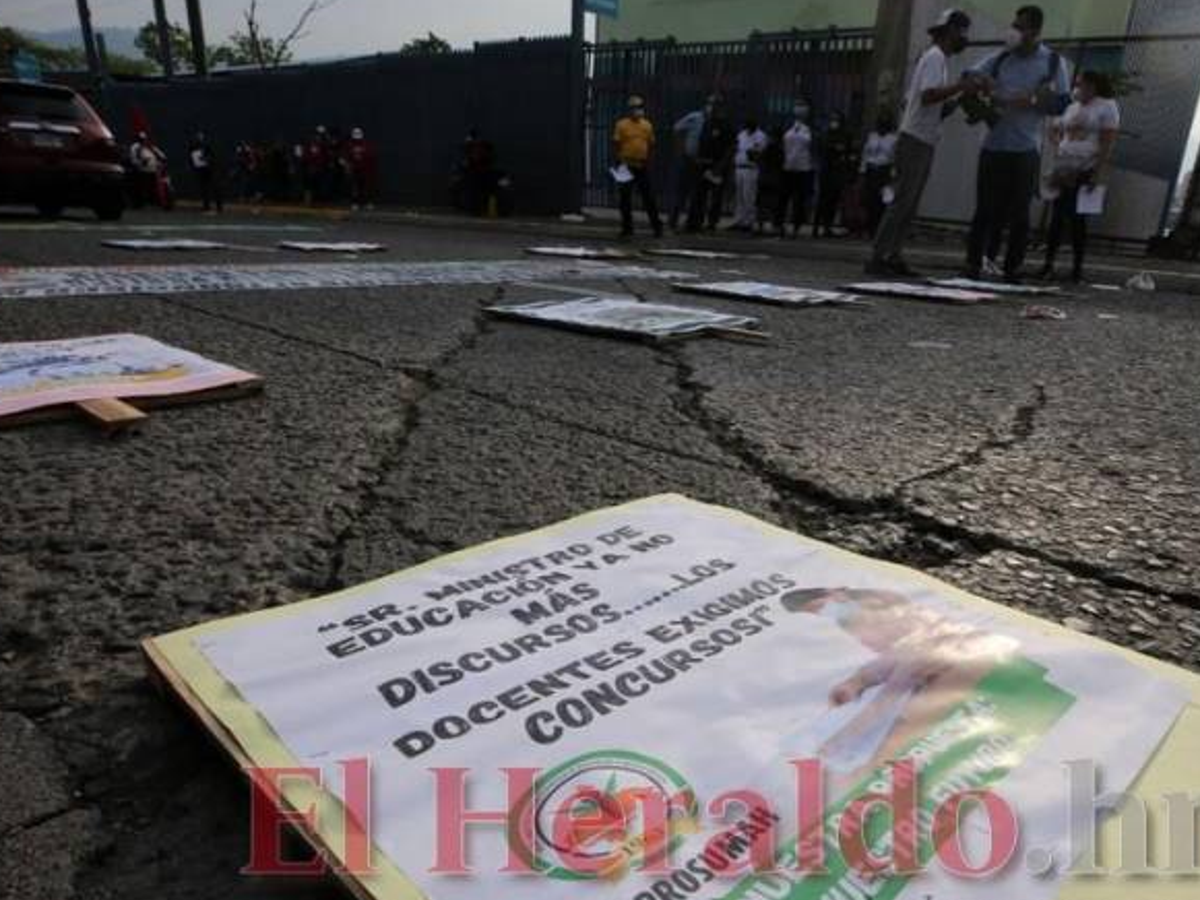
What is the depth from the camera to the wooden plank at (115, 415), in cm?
145.5
